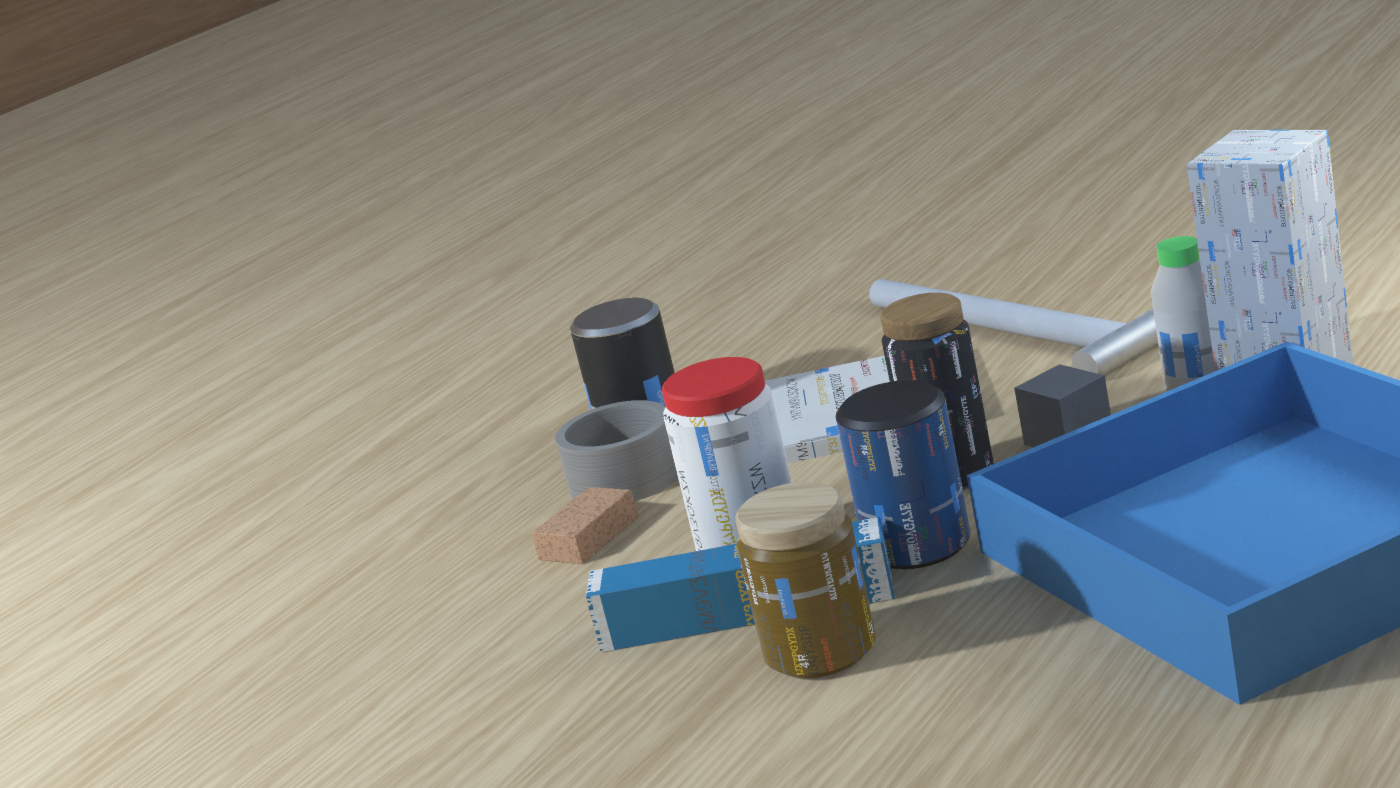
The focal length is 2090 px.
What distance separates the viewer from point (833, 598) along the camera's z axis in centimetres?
127.8

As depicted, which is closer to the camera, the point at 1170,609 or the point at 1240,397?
the point at 1170,609

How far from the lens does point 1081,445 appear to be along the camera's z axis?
141.2 centimetres

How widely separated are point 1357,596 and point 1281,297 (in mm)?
332

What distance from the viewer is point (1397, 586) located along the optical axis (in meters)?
1.199

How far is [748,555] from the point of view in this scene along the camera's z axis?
1281 mm

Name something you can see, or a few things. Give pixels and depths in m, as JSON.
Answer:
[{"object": "box", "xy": [1270, 244], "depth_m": 1.451}]

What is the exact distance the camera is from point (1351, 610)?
3.900 feet

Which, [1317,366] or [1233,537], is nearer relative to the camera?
[1233,537]

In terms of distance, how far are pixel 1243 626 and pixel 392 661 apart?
1.946 ft

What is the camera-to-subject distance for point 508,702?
1358mm

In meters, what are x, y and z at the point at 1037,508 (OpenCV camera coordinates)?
(0.213, 0.072, 1.319)

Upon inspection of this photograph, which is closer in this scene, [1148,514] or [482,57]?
[1148,514]

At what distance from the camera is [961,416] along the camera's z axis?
4.843 feet

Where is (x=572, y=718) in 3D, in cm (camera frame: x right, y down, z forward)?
(-8.1, 20.5, 132.0)

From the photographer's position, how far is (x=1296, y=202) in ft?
4.723

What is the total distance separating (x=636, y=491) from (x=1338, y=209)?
70.8 centimetres

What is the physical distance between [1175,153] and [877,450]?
2.840 ft
